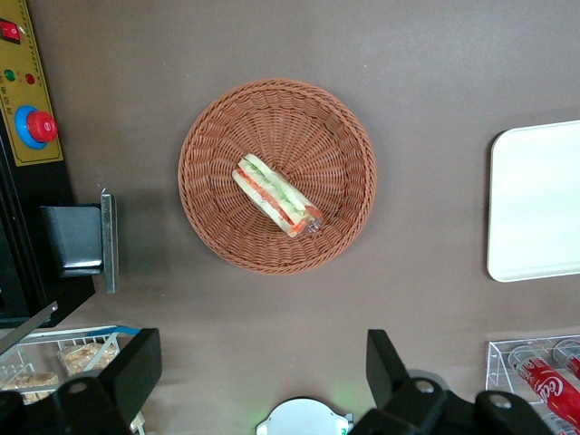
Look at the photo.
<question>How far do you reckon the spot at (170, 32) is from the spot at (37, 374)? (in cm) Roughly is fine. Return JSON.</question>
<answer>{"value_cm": 66}</answer>
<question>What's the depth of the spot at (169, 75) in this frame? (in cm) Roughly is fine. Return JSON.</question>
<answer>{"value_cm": 53}</answer>
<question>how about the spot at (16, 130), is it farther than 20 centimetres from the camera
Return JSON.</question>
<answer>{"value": true}</answer>
